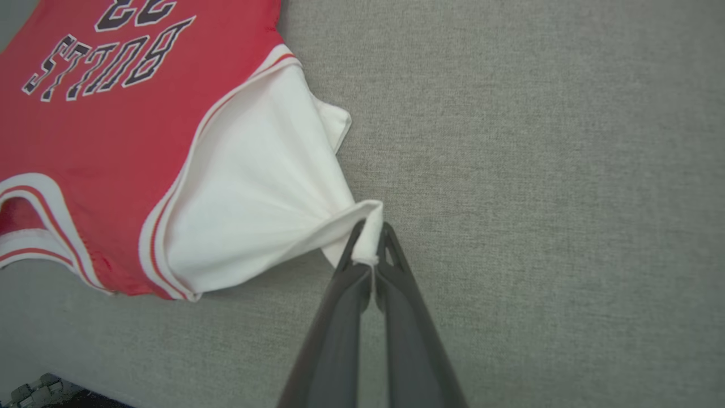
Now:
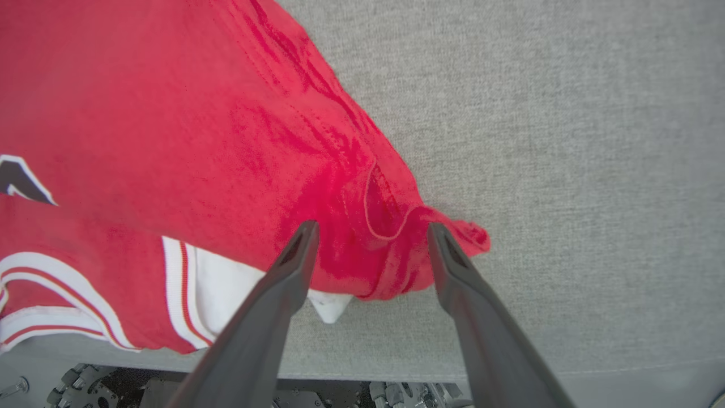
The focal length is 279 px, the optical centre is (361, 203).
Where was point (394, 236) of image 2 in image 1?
moved
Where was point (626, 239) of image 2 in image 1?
[663, 357]
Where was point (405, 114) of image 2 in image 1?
[456, 197]
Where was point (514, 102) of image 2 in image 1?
[556, 206]
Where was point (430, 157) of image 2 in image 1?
[474, 239]
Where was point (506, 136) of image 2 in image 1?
[547, 234]
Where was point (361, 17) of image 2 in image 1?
[429, 115]
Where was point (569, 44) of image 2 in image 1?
[606, 166]
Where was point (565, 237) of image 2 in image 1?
[602, 344]
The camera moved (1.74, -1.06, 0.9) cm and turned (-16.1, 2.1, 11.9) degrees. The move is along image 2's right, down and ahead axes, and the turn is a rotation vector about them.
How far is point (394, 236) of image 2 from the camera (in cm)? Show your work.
Match in image 1: it moved, so can't triangulate
Depth ~ 12.0 cm
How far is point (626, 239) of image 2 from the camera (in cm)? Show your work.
Match in image 1: (663, 357)
Lens distortion: too large to triangulate
Depth ~ 11.7 cm
